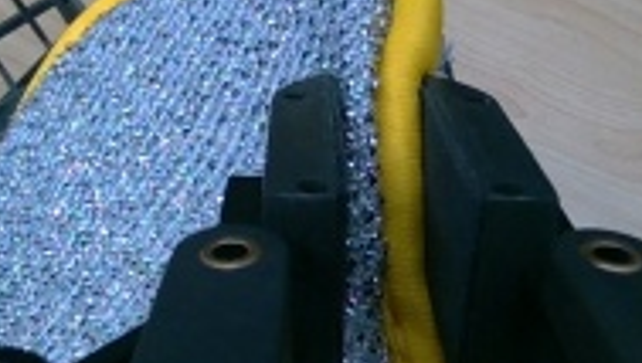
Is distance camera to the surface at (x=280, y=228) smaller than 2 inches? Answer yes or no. No
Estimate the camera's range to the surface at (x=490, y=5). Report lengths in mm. 326 millimetres
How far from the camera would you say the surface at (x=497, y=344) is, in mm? 81 millimetres
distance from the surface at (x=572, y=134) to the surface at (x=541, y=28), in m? 0.06 metres
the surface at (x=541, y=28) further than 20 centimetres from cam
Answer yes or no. Yes
